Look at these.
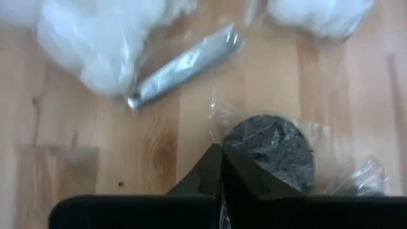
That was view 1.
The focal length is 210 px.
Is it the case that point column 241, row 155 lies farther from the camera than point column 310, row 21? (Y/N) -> N
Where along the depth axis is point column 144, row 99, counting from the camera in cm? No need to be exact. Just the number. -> 12
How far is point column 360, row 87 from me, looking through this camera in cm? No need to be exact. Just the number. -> 17
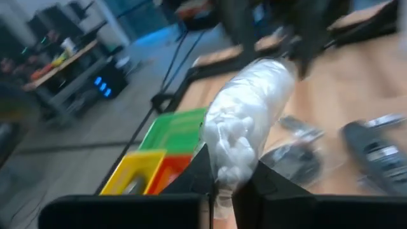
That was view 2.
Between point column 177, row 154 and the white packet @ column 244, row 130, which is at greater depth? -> point column 177, row 154
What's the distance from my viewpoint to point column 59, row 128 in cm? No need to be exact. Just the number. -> 355
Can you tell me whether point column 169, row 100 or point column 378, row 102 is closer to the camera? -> point column 378, row 102
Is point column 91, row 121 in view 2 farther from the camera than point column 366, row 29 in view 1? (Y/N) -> Y
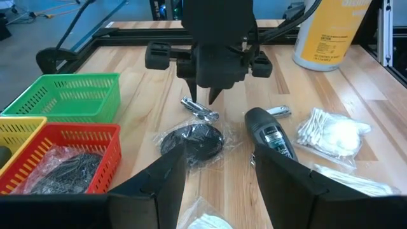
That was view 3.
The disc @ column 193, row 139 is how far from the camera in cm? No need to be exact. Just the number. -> 32
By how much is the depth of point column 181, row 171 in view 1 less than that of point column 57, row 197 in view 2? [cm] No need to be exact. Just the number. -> 197
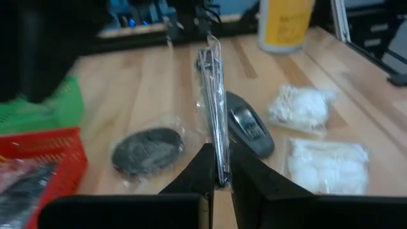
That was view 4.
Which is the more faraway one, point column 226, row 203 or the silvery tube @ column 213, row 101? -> point column 226, row 203
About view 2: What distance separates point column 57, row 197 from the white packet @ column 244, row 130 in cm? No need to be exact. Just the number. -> 266
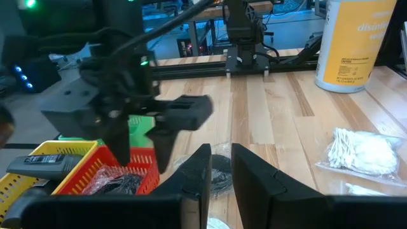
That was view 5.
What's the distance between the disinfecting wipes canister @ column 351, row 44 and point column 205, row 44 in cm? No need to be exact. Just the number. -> 234
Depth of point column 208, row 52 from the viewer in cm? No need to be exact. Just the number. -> 251
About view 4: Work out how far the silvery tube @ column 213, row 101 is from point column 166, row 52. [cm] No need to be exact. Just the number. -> 47
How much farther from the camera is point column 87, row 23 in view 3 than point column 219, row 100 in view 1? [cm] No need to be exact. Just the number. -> 296
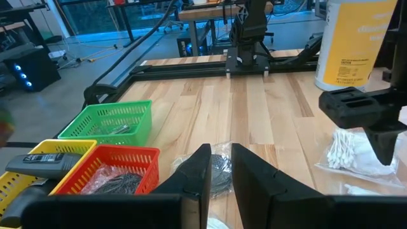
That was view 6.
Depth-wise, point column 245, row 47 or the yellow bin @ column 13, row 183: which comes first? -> yellow bin @ column 13, row 183
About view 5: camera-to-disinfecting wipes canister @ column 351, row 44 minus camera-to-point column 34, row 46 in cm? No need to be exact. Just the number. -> 26
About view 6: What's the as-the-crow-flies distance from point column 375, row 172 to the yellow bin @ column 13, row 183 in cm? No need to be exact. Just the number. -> 54
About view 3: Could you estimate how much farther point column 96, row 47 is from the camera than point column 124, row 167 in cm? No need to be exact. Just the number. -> 29
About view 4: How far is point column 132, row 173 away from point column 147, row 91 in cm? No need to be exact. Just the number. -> 19
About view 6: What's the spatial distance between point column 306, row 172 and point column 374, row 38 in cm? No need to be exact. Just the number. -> 29
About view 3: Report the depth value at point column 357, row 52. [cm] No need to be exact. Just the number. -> 52
